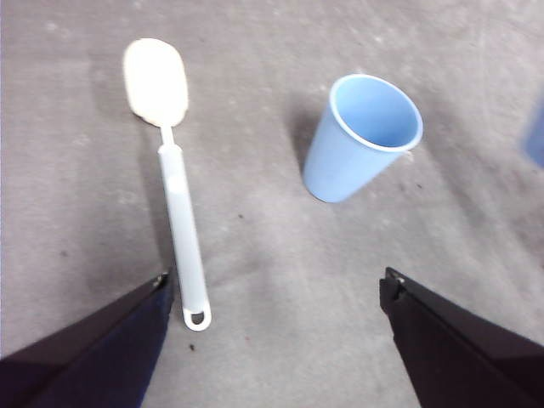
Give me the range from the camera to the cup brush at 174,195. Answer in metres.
0.333

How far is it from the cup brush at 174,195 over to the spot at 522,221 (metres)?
0.406

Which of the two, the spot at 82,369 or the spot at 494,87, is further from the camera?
spot at 494,87

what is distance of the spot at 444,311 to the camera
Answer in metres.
0.099

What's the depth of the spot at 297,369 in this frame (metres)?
0.307

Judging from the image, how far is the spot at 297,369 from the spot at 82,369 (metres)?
0.253

